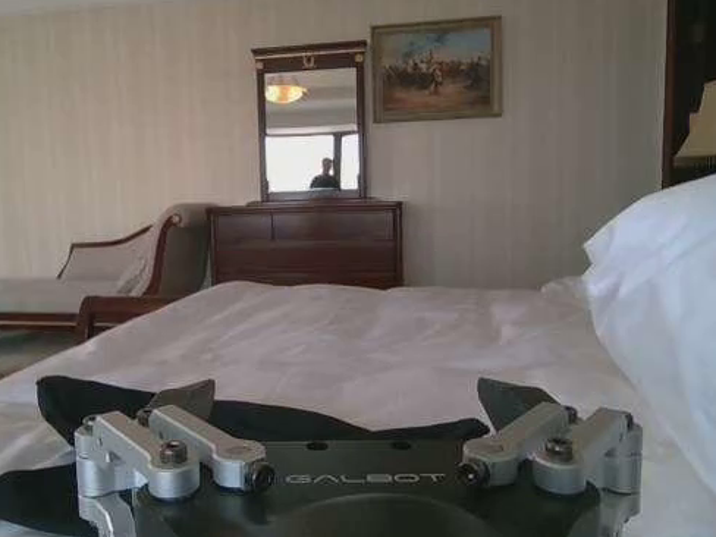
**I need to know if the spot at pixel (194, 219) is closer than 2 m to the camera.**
nope

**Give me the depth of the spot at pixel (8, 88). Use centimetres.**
393.3 cm or so.

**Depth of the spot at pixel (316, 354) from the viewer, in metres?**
Depth: 1.058 m.

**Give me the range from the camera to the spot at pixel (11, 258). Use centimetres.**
407.9 cm or so.

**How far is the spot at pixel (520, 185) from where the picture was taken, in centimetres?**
It's about 370.9 cm away.

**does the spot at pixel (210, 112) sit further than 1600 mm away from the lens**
yep

